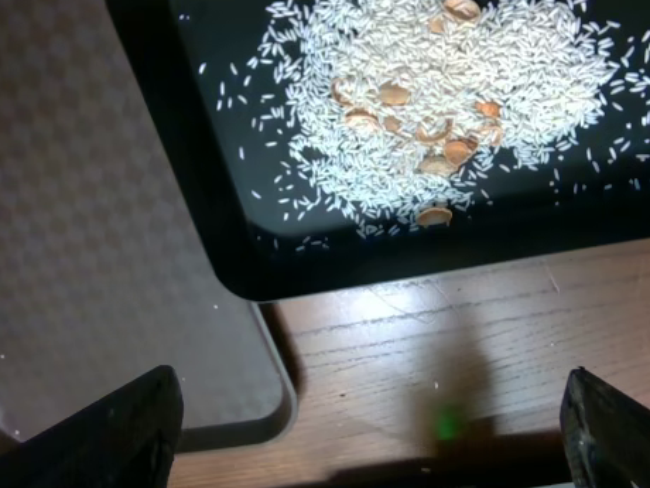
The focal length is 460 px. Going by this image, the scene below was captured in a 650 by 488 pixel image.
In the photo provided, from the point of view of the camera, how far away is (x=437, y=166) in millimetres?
247

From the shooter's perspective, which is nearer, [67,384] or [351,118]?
[351,118]

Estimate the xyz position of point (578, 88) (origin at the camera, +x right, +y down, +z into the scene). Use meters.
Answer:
(0.129, -0.079, 0.220)

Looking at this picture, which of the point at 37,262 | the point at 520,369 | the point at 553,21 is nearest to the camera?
the point at 553,21

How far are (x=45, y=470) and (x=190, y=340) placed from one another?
0.285 m

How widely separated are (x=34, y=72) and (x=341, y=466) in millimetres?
343

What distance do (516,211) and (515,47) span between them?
0.088 m

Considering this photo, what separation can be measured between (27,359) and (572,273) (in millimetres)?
409

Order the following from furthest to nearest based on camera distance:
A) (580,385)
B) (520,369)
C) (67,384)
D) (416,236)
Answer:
(67,384)
(520,369)
(416,236)
(580,385)

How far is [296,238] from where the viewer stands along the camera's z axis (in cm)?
29.0

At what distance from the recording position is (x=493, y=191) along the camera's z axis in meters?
0.251

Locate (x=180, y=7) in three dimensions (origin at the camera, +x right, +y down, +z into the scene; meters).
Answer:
(-0.077, -0.126, 0.250)

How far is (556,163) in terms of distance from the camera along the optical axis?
0.238 metres

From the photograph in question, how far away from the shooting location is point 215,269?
265 mm

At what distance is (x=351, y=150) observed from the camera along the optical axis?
259 millimetres

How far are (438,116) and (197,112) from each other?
135mm

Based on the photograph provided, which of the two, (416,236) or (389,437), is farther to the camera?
(389,437)

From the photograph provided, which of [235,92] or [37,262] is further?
[37,262]

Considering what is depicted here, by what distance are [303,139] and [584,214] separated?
162 millimetres

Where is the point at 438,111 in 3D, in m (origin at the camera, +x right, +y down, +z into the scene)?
(0.060, -0.070, 0.236)

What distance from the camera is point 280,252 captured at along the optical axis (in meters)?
0.295

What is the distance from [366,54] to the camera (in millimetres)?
235

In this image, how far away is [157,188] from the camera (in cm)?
29.8
